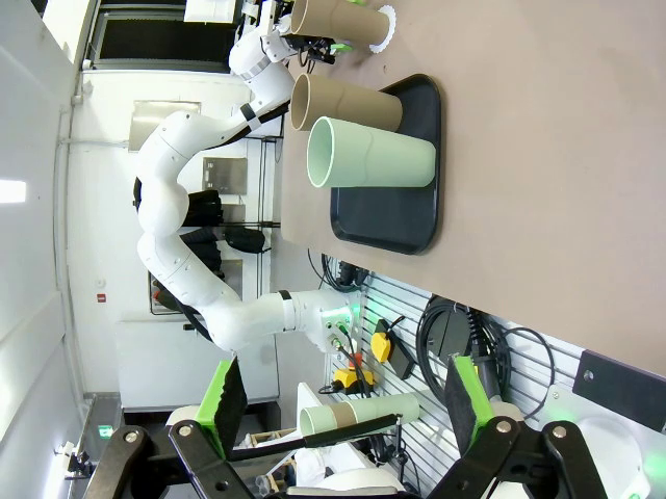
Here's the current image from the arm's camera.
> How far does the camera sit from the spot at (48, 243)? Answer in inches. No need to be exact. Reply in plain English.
119 inches or so.
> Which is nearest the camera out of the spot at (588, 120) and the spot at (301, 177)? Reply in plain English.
Pretty sure it's the spot at (588, 120).
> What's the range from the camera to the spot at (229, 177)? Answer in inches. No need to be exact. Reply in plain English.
Roughly 162 inches from the viewpoint.
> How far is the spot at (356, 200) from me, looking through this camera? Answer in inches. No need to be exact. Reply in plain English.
About 27 inches.
